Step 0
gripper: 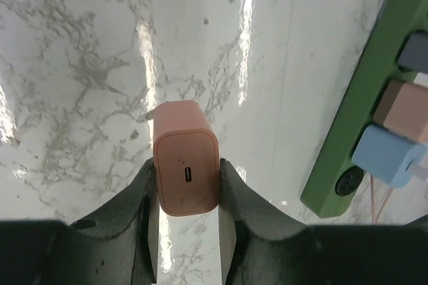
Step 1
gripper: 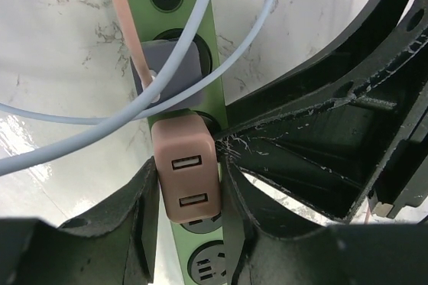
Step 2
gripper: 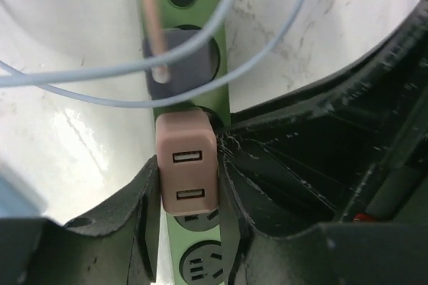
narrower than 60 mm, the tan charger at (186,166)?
yes
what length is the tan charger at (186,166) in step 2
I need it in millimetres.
50 mm
